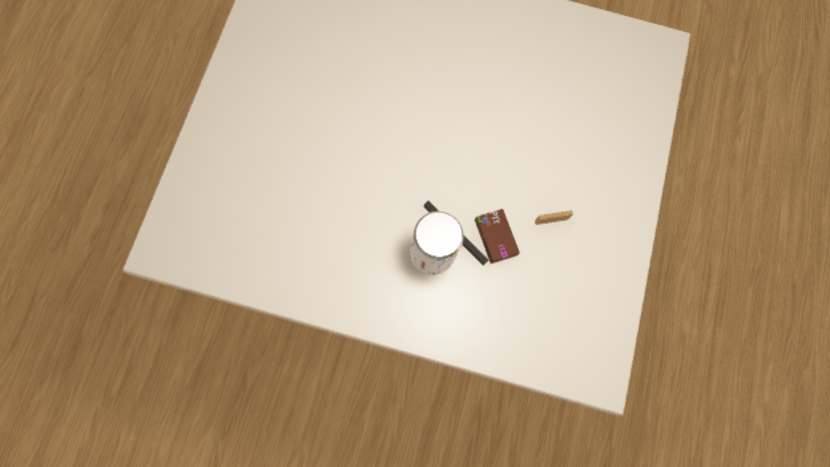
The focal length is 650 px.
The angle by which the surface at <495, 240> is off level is 0°.
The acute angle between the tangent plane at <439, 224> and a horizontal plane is 0°.
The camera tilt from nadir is 17°.
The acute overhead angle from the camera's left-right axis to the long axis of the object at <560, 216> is 10°.
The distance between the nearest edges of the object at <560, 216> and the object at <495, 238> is 4.8 centimetres.
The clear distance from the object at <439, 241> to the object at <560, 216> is 14.2 centimetres.
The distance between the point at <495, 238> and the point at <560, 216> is 11.3 centimetres.
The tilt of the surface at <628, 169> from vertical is 90°.
